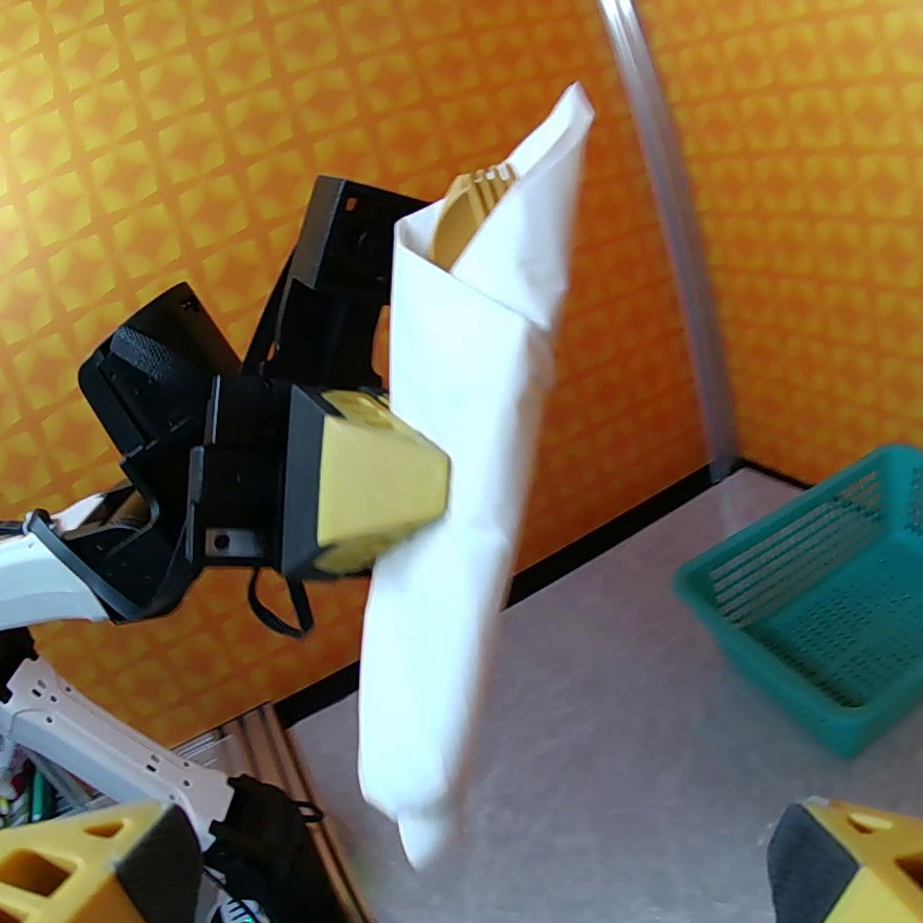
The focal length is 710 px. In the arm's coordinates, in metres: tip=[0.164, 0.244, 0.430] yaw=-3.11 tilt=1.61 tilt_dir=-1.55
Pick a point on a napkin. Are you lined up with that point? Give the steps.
Napkin: pixel (473, 328)
Where the gripper would land if lowered straight down: below the picture
Offset right in the picture ≈ 0.011 m
Offset up in the picture ≈ 0.114 m
Picture right, in the arm's axes = (cos(yaw), sin(yaw)) = (cos(-3.11), sin(-3.11)) = (-1.000, -0.032)
Picture up, in the arm's axes = (-sin(yaw), cos(yaw)) = (0.032, -1.000)
Move = offset right · picture right + offset up · picture up = 0.011 · (-1.000, -0.032) + 0.114 · (0.032, -1.000) = (-0.007, -0.114) m
New position = tip + move = (0.164, 0.244) + (-0.007, -0.114) = (0.157, 0.130) m
Distance to move = √((-0.007)² + (-0.114)²) = 0.114 m
Lined up (within 0.02 m)? 0.114 ≥ 0.02, so no
